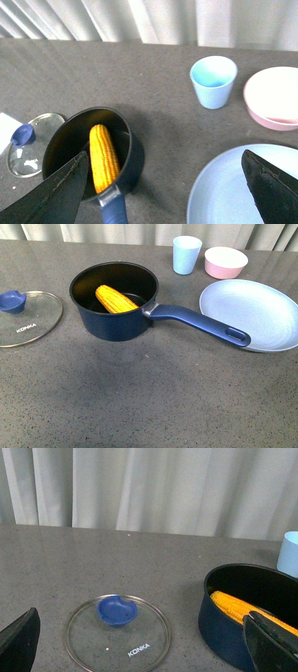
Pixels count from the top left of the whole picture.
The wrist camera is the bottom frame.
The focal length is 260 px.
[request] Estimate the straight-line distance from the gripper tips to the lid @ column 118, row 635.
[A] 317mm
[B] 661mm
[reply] A
